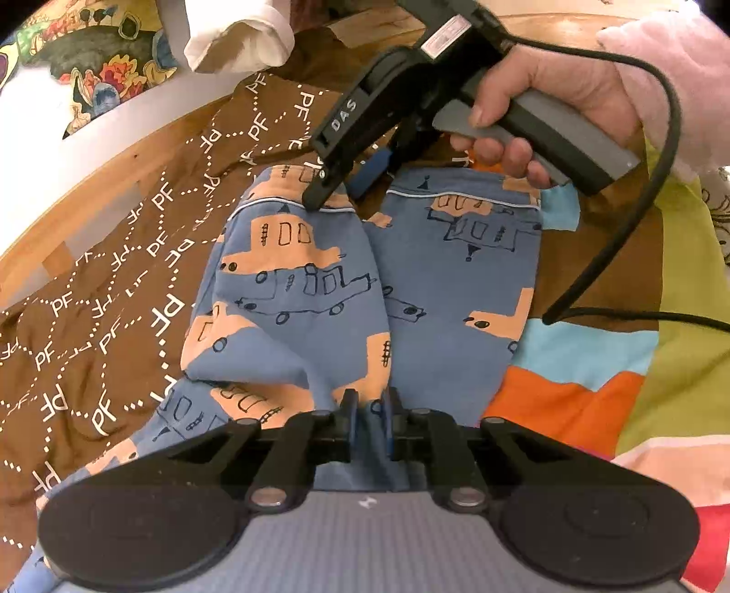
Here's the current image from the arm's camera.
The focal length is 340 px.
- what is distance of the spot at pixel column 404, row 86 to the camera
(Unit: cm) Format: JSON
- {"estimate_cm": 15.0}
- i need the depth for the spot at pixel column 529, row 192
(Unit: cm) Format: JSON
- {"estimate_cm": 22.3}
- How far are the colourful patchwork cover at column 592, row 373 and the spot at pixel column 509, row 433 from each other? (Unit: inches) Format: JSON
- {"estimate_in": 3.3}
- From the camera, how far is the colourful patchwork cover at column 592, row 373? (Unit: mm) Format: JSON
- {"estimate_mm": 132}
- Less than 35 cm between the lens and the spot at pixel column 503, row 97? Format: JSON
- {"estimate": true}
